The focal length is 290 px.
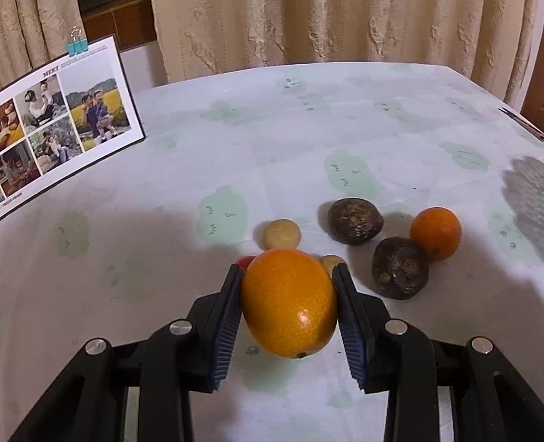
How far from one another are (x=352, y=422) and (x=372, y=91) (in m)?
0.407

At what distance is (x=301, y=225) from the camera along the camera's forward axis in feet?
0.749

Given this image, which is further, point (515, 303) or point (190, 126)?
point (190, 126)

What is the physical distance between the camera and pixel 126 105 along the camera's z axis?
306 millimetres

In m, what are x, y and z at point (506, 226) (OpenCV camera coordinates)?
(0.212, 0.010, 0.204)

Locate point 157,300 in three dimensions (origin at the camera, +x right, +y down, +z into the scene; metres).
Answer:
(-0.081, 0.057, 0.190)

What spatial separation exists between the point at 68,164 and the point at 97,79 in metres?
0.108

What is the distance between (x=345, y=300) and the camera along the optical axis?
0.095 meters

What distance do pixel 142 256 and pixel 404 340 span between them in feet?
0.661

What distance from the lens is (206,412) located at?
0.456 ft

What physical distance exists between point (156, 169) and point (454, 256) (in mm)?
291

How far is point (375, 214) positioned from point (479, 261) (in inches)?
3.78

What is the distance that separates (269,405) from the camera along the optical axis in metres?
0.142

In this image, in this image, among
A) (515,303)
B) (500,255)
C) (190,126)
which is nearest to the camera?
(515,303)

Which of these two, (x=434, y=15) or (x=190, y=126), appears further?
(x=434, y=15)

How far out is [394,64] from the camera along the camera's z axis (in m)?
0.453

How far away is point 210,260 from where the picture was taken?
0.695ft

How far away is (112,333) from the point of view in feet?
0.564

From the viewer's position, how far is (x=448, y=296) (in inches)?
6.79

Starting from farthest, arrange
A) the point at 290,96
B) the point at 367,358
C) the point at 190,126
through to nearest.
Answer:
1. the point at 290,96
2. the point at 190,126
3. the point at 367,358

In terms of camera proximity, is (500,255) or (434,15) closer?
(500,255)

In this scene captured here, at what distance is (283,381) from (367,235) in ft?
0.378

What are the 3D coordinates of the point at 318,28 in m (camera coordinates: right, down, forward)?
(0.094, -0.404, 0.516)
